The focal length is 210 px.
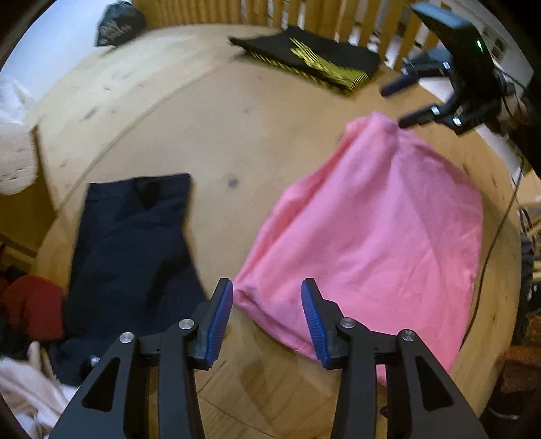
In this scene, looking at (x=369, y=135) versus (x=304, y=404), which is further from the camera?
(x=369, y=135)

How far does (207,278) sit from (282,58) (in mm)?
367

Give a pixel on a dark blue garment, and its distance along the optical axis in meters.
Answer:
(131, 256), 0.147 meters

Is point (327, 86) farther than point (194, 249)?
Yes

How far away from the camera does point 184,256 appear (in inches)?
6.16

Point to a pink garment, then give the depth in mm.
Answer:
(378,237), 164 mm

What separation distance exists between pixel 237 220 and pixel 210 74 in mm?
292

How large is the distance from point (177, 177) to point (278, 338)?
0.17 metres

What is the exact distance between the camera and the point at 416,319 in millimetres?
132

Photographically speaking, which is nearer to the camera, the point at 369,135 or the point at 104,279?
the point at 104,279

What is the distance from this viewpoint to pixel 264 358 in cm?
13.6

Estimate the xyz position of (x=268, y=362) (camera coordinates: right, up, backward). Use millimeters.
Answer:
(0, -103, -135)

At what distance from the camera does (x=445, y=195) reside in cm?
17.9

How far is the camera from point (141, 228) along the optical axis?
15.7 cm

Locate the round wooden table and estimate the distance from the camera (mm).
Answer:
(216,135), 214 mm

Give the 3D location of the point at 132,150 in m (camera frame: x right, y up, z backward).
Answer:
(-0.172, 0.100, -0.208)

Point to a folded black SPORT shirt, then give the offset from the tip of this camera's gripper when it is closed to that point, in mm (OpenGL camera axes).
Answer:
[310,63], offset (71, 312, -131)

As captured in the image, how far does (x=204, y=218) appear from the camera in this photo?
0.576ft

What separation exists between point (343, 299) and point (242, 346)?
85 millimetres

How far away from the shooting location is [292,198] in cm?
17.6

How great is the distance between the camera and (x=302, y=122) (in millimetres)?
225
